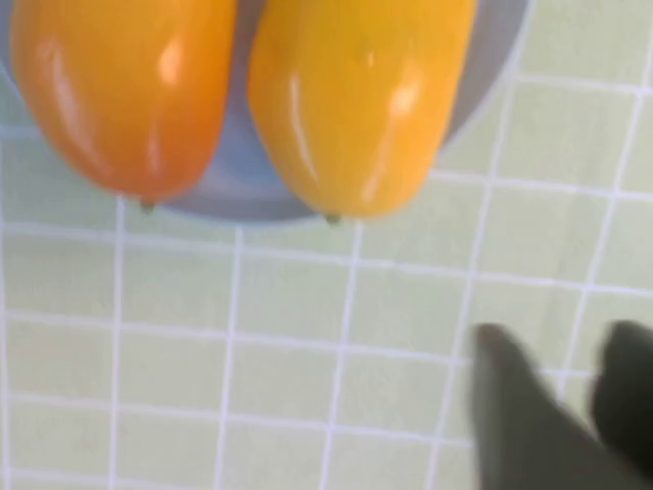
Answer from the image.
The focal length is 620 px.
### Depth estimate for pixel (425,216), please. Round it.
about 27 cm

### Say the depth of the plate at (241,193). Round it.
about 25 cm

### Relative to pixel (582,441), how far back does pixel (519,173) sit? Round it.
about 19 cm

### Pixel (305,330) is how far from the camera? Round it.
about 28 cm

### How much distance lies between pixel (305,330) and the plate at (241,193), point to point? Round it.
about 7 cm

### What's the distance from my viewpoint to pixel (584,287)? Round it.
about 27 cm

